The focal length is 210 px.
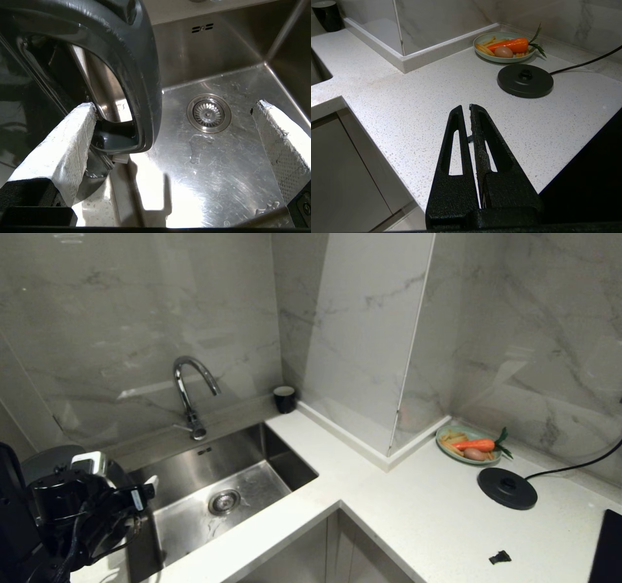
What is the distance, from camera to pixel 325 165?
60.7 cm

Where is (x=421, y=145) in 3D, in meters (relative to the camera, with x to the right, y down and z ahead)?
(-0.088, 0.056, 0.404)

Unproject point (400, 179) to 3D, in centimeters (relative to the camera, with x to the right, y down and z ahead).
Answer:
(-11.4, 10.8, 35.1)

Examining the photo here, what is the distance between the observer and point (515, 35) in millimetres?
741

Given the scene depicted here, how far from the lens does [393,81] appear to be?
22.29 inches

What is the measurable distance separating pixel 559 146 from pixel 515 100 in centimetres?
15.3

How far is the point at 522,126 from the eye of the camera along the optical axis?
0.45m

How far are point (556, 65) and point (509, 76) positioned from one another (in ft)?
0.57

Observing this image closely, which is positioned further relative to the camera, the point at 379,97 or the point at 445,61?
the point at 445,61

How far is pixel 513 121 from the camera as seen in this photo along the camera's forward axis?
46.0cm

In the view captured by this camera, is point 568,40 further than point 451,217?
Yes

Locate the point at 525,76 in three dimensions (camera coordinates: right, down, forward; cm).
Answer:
(15.1, -10.2, 54.8)

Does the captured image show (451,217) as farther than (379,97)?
No

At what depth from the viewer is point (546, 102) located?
0.51m

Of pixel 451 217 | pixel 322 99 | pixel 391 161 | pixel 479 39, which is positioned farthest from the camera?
pixel 479 39

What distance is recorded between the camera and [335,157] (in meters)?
0.62

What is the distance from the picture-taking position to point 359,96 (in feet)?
1.69

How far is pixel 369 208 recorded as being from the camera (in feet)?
2.85

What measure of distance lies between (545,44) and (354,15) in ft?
2.22

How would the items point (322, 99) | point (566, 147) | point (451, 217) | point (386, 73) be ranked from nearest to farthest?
point (451, 217) → point (566, 147) → point (322, 99) → point (386, 73)

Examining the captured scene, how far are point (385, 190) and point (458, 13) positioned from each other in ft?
2.48

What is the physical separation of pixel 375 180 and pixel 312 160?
27.9cm

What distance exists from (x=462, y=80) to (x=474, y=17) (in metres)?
0.26
